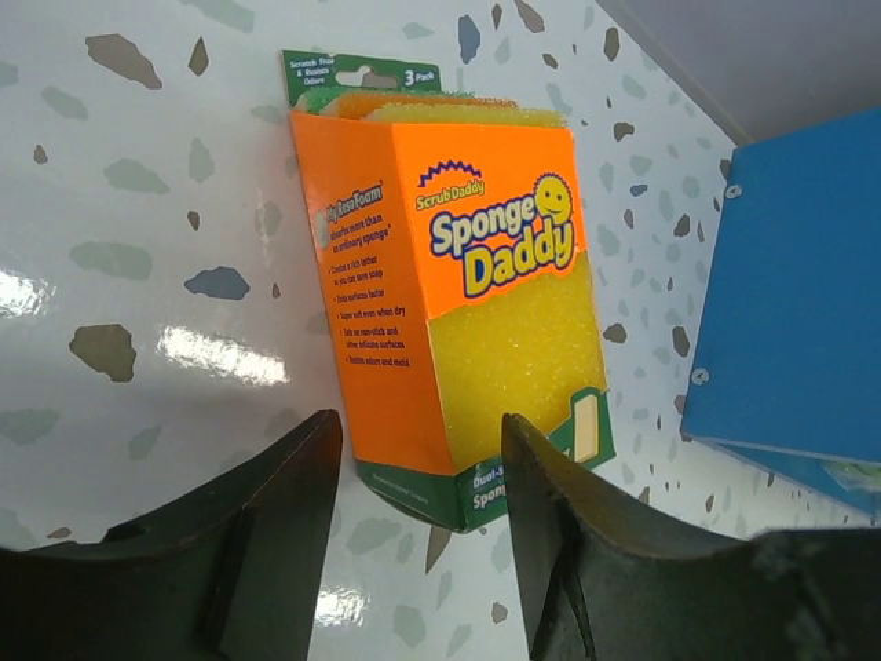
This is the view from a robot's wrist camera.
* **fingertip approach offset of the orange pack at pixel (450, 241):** 0.037m
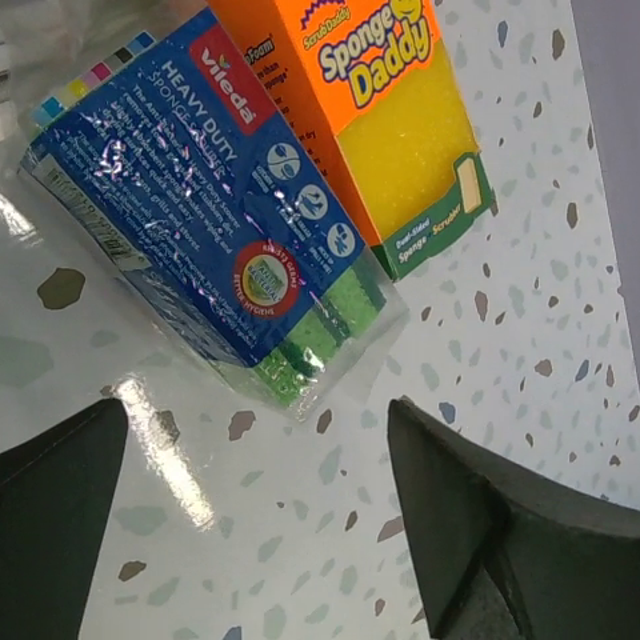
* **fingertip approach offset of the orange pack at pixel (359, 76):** 0.108m
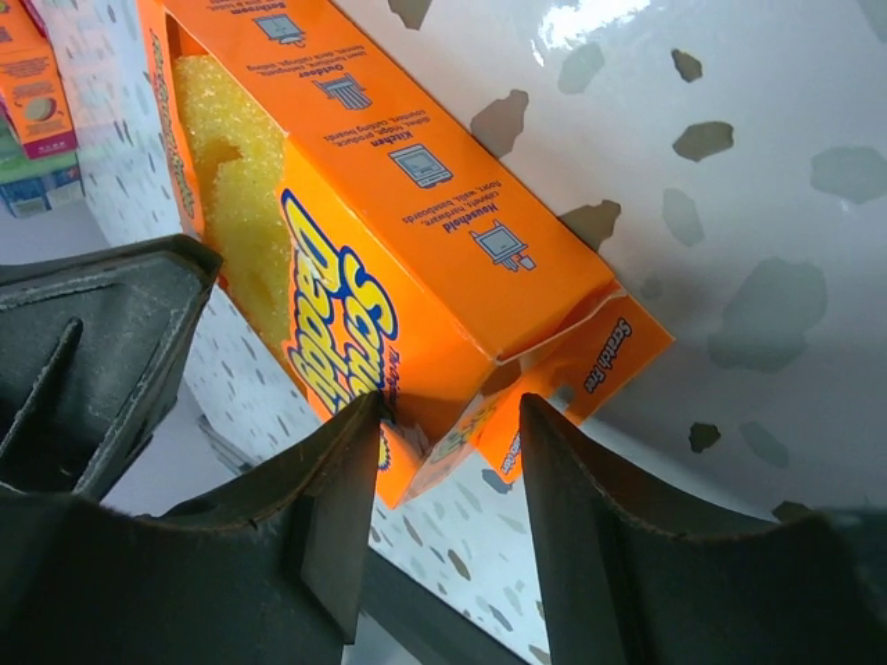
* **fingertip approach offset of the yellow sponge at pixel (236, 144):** 0.040m
